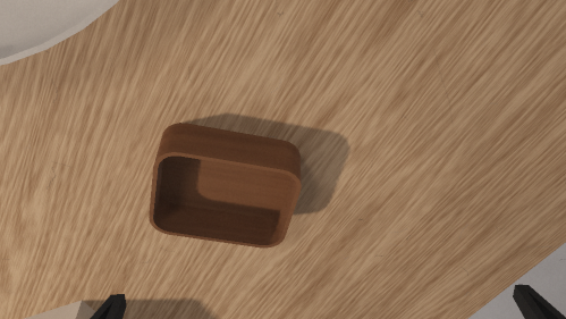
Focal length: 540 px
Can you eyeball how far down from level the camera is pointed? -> approximately 49 deg
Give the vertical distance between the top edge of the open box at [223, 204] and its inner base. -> approximately 2.0 centimetres
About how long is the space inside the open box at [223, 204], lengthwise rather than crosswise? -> approximately 6.6 centimetres
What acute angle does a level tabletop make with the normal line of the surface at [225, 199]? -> approximately 90 deg
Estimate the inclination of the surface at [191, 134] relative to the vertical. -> approximately 0 deg
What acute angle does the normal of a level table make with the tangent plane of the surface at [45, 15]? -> approximately 44 deg
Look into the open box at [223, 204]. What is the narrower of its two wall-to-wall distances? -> approximately 5.3 centimetres
